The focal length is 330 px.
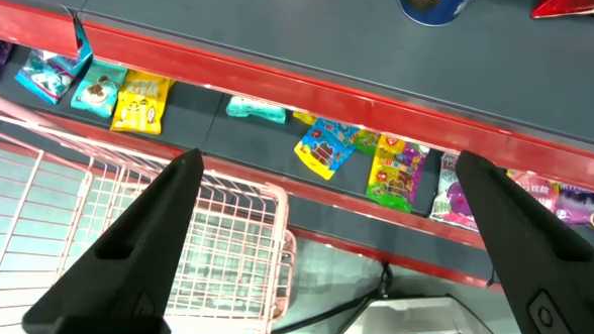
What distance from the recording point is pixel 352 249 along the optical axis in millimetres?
1043

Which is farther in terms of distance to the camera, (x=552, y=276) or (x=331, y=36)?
(x=331, y=36)

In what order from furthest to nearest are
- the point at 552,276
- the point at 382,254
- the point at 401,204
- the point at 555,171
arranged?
1. the point at 382,254
2. the point at 401,204
3. the point at 555,171
4. the point at 552,276

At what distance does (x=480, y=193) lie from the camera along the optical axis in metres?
0.112

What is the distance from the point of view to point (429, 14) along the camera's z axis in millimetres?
326

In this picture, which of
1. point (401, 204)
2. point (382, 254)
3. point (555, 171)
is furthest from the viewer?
point (382, 254)

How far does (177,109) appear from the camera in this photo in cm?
76.2

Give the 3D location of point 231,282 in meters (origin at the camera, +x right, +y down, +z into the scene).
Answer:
(-0.211, 0.377, 1.084)

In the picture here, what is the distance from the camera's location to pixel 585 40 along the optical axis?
1.092 feet

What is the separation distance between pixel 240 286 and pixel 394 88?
0.938 m

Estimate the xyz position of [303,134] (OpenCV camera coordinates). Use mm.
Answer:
(16, -70, 732)

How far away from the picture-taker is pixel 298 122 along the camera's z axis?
2.433 ft

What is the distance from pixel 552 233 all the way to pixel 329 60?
27.1cm

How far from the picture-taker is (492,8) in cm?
34.6

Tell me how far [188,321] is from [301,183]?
652 mm

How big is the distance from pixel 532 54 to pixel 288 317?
3.270 ft

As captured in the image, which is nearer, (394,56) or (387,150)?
(394,56)

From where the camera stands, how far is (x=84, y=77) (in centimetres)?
78.2

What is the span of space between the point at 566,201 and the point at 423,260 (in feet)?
1.371

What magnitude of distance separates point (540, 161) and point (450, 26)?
162 mm

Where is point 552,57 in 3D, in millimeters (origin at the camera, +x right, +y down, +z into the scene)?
(256, -111, 326)

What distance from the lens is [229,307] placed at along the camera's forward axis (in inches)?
41.65

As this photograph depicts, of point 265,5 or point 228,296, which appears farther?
point 228,296
